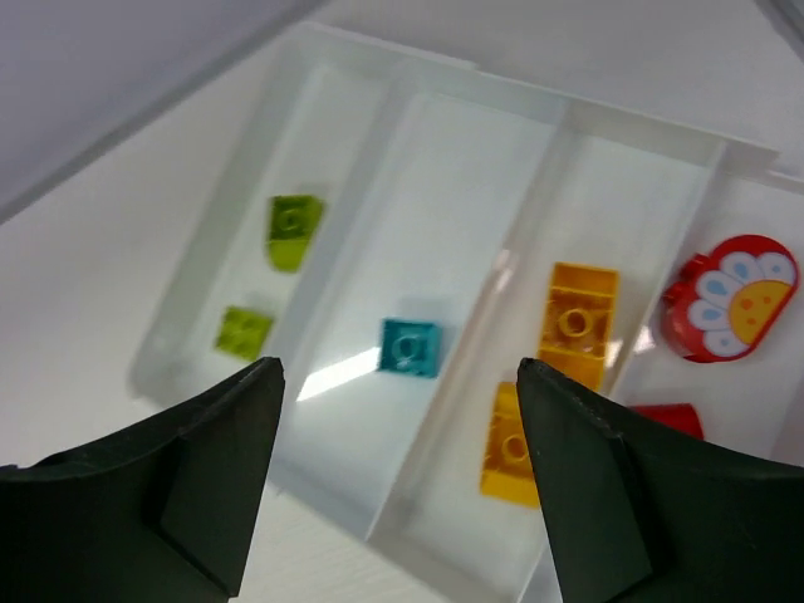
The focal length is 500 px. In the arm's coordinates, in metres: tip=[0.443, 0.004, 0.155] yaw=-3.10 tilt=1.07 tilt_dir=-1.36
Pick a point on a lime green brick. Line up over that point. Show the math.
Lime green brick: at (244, 332)
Spot straight below the gripper: (479, 380)
Gap right in the image ≈ -0.147 m
Gap up in the image ≈ 0.032 m
Image right, in the arm's axes = (cos(yaw), sin(yaw)) = (cos(-3.10), sin(-3.10)) = (-0.999, -0.042)
Image up, in the arm's axes = (-sin(yaw), cos(yaw)) = (0.042, -0.999)
Move = gap right · image right + gap up · image up = -0.147 · (-0.999, -0.042) + 0.032 · (0.042, -0.999) = (0.148, -0.026) m
Goal = tip + move = (0.443, 0.004) + (0.148, -0.026) = (0.591, -0.022) m
Length of the move = √(0.148² + (-0.026)²) = 0.150 m
Lined up before moving (within 0.02 m)? 0.150 ≥ 0.02, so no
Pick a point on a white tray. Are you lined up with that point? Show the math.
White tray: at (467, 179)
Spot straight below the gripper: (479, 380)
Gap right in the image ≈ -0.002 m
Gap up in the image ≈ 0.123 m
Image right, in the arm's axes = (cos(yaw), sin(yaw)) = (cos(-3.10), sin(-3.10)) = (-0.999, -0.042)
Image up, in the arm's axes = (-sin(yaw), cos(yaw)) = (0.042, -0.999)
Move = gap right · image right + gap up · image up = -0.002 · (-0.999, -0.042) + 0.123 · (0.042, -0.999) = (0.007, -0.123) m
Goal = tip + move = (0.443, 0.004) + (0.007, -0.123) = (0.450, -0.119) m
Length of the move = √(0.007² + (-0.123)²) = 0.123 m
Lined up (within 0.02 m)? 0.123 ≥ 0.02, so no
